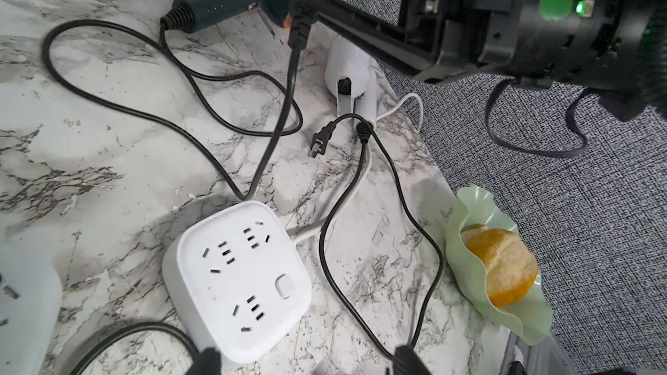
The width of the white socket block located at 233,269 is 97 mm.
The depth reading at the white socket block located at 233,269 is 234 mm.
